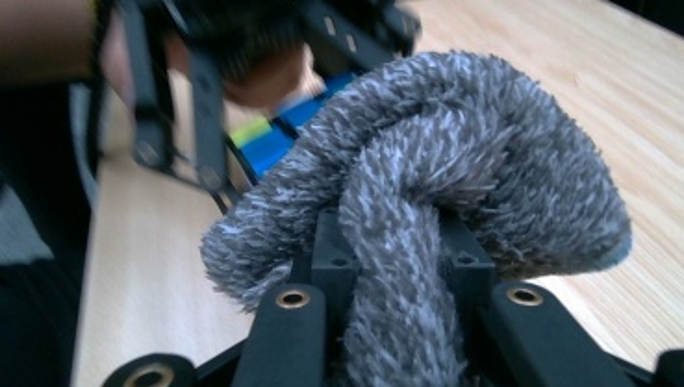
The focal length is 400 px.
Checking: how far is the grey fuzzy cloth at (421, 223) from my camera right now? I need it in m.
0.080 m.

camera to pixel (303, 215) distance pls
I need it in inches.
3.7 in.

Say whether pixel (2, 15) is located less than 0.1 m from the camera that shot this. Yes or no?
No.

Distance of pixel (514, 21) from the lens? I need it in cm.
47.8 cm.

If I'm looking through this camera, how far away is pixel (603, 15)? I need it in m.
0.492 m.

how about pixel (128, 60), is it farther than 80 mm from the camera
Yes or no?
Yes.

